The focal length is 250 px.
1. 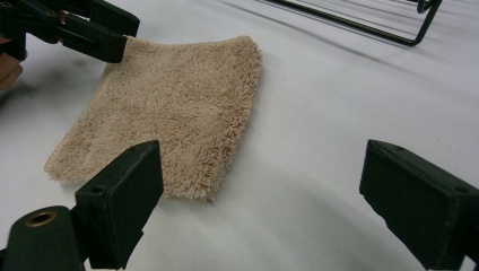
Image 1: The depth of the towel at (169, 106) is seventeen centimetres.
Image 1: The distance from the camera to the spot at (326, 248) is twelve centimetres.
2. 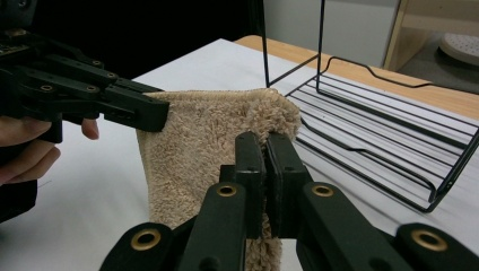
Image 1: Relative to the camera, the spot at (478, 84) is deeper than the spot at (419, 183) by eight centimetres.
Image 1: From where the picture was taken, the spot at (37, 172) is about eighteen centimetres away.
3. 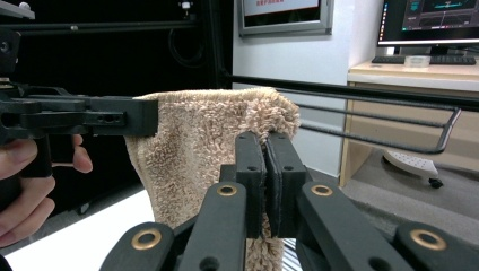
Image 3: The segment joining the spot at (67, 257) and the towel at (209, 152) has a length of forty-four centimetres.
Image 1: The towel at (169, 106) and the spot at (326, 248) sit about thirteen centimetres from each other.
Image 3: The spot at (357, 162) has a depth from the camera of one hundred sixty-seven centimetres.
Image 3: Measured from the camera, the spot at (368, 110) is one hundred thirty centimetres away.
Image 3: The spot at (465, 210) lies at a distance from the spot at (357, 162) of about fifty-eight centimetres.
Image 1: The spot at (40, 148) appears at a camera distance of nineteen centimetres.
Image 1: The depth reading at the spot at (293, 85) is eighteen centimetres.
